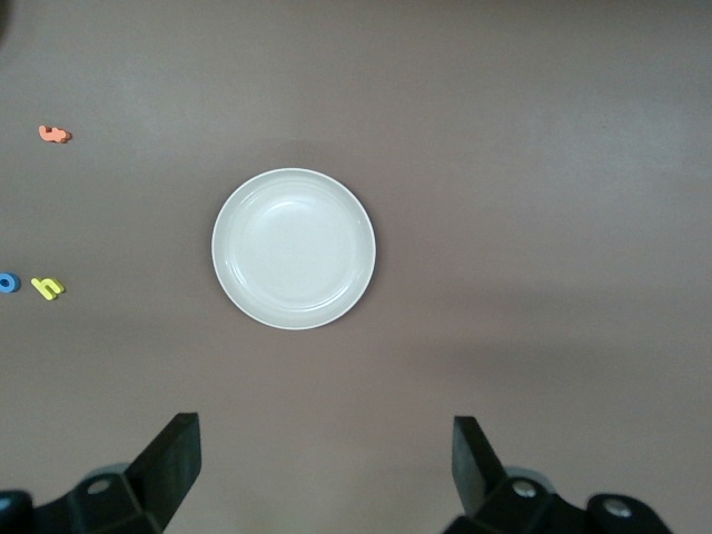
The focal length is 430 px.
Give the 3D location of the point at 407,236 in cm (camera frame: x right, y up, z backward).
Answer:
(6.2, 4.1, -54.7)

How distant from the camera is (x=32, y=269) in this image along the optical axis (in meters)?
0.55

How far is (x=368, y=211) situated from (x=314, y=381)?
23.8cm

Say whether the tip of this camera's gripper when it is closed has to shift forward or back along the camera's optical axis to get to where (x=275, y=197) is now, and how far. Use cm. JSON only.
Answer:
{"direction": "forward", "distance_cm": 36.4}

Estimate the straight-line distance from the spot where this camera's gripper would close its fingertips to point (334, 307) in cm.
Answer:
38.7

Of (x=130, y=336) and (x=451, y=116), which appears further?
(x=130, y=336)

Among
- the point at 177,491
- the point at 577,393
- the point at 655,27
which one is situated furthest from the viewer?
the point at 577,393

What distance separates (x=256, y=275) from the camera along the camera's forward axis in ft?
1.79

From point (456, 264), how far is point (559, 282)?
0.14 meters

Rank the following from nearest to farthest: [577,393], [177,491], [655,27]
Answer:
[177,491], [655,27], [577,393]

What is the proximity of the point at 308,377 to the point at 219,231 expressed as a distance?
22.5cm

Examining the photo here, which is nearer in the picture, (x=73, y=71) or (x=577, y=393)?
(x=73, y=71)

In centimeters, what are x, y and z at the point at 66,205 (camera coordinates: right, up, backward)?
(-36.7, 8.0, -53.5)

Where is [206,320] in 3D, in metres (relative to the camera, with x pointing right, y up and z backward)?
(-0.201, -0.069, -0.565)

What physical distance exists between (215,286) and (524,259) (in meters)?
0.40

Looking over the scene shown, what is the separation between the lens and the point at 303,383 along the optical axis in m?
0.58

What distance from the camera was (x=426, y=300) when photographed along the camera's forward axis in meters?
0.56

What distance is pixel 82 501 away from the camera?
10.0 cm

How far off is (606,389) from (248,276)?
508mm

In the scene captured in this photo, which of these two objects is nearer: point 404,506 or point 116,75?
point 116,75

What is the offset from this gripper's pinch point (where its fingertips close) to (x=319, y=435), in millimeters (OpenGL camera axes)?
(-43, -172, -433)

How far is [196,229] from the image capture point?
1.780ft

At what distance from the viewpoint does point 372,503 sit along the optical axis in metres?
0.62

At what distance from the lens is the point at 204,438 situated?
0.60 m

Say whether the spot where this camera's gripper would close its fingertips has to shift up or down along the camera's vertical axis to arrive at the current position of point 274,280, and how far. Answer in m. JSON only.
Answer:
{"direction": "up", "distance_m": 0.044}

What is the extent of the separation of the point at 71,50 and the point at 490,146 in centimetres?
51.1

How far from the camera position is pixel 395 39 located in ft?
1.65
